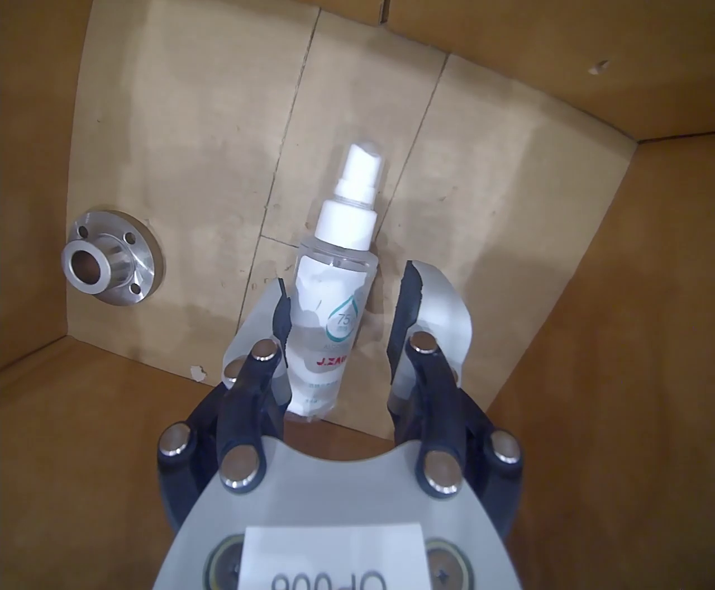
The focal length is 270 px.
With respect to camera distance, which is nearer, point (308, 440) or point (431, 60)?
point (431, 60)

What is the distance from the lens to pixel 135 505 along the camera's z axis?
0.109m

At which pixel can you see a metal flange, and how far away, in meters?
(106,264), 0.136 meters

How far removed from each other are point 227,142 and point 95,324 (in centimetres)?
14.9

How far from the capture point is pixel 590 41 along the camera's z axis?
7.8 cm

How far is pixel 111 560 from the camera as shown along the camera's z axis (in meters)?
0.089

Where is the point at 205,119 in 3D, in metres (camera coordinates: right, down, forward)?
(-0.073, -0.085, 0.132)

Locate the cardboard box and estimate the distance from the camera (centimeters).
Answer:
[503,168], 13.3 centimeters

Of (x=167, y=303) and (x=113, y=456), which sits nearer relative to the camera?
(x=113, y=456)

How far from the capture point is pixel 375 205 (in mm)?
144

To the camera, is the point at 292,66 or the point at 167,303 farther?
the point at 167,303

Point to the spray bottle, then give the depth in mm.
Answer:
[329,314], 121 mm

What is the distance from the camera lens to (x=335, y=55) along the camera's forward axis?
121 millimetres

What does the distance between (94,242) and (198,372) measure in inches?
3.87

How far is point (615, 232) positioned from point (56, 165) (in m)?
0.300

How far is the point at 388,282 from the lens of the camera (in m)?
0.156

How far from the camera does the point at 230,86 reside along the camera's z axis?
0.418ft

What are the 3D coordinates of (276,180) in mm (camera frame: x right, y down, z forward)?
(-38, -56, 141)

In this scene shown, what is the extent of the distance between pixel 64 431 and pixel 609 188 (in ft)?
1.011

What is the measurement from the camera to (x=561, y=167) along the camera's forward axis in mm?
131
